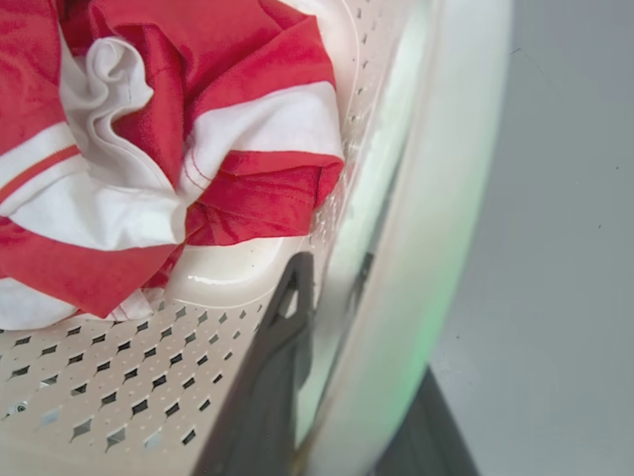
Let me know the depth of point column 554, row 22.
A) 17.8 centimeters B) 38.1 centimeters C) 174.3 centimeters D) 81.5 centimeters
B) 38.1 centimeters
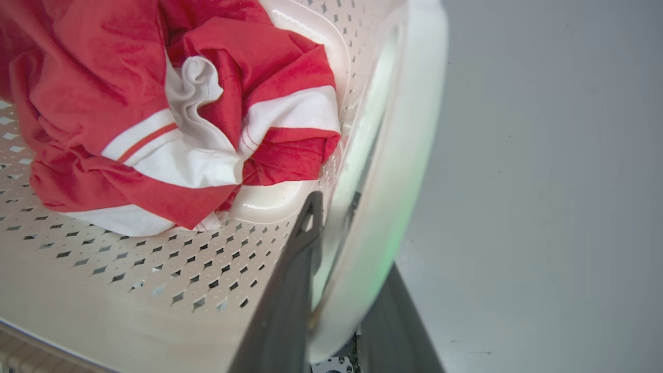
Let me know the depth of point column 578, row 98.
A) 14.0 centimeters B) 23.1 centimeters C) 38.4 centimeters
C) 38.4 centimeters
